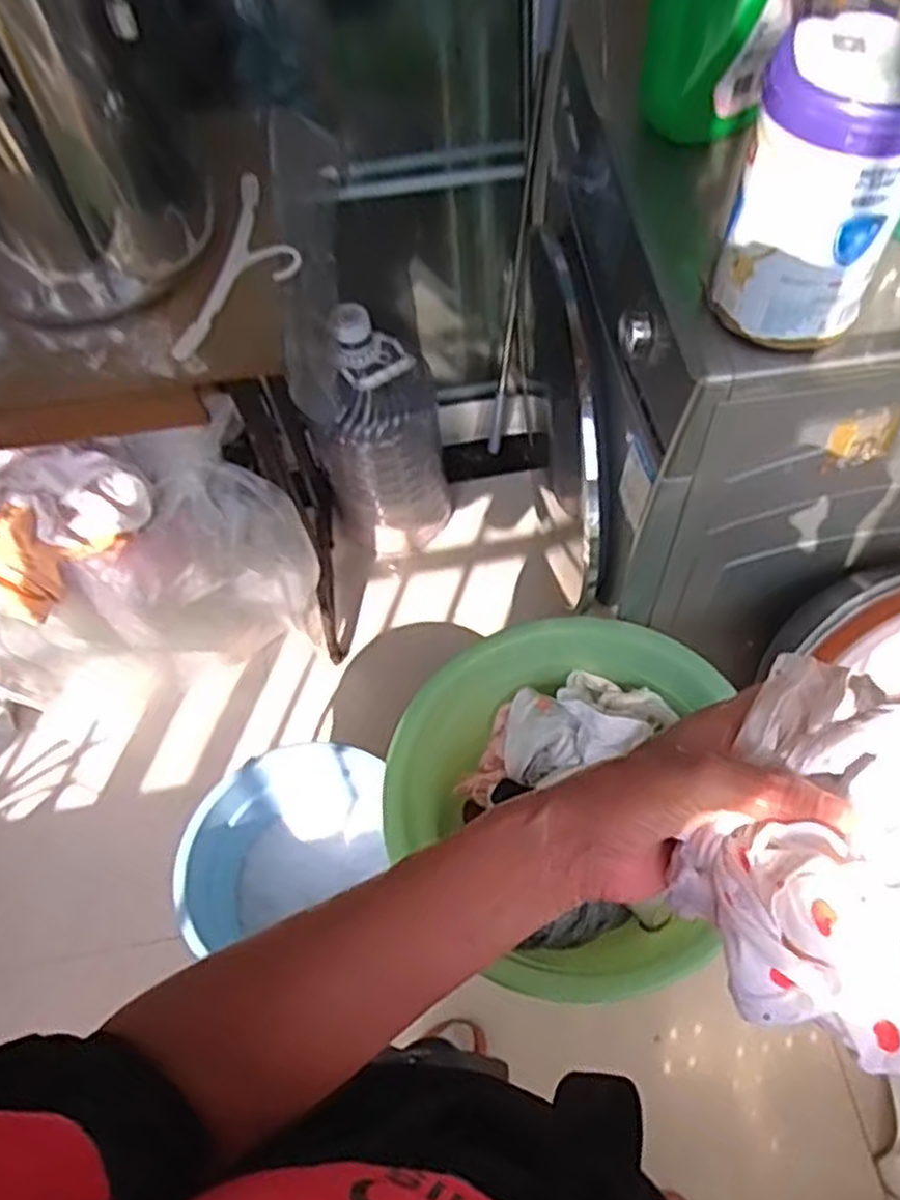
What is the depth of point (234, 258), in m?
0.911
